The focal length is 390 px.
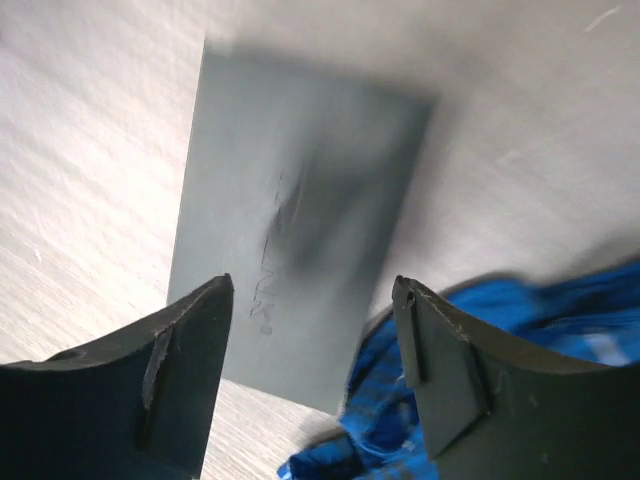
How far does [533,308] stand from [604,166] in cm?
7.1

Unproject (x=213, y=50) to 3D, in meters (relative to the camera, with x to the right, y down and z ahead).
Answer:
(-0.052, -0.091, 0.186)

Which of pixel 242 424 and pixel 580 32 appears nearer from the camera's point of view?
pixel 580 32

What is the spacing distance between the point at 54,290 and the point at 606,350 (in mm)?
298

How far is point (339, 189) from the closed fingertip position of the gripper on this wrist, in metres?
0.053

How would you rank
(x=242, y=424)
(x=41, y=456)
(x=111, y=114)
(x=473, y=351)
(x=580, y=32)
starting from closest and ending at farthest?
(x=41, y=456) < (x=473, y=351) < (x=580, y=32) < (x=111, y=114) < (x=242, y=424)

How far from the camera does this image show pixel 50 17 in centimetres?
19.5

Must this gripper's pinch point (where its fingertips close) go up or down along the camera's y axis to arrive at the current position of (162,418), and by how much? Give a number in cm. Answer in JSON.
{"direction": "down", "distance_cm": 2.1}

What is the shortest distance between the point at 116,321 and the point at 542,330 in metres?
0.235

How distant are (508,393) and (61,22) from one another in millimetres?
248

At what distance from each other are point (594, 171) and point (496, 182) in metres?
0.042

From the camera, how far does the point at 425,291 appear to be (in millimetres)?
124

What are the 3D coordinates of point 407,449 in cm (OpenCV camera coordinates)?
(4.0, 9.6, 17.9)

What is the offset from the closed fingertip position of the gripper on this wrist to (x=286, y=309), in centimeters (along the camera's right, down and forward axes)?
(-1.4, 1.7, 4.4)

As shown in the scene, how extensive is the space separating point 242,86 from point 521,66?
0.120 m

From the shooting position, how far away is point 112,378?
0.064 metres

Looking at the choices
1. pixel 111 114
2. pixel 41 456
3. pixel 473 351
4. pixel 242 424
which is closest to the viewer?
pixel 41 456

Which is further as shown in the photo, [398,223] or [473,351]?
[398,223]

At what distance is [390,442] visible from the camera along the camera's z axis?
0.177m

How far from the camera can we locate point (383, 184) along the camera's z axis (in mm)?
180

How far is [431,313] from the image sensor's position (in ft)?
0.345

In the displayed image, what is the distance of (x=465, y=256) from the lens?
19.3 centimetres

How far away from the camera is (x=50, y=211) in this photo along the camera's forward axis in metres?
0.225

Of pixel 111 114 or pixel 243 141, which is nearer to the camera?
pixel 243 141

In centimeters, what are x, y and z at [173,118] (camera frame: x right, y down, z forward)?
(-7.5, -6.2, 19.9)

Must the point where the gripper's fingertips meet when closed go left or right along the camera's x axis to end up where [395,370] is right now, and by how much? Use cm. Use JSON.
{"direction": "right", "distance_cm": 3.8}

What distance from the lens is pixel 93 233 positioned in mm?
224
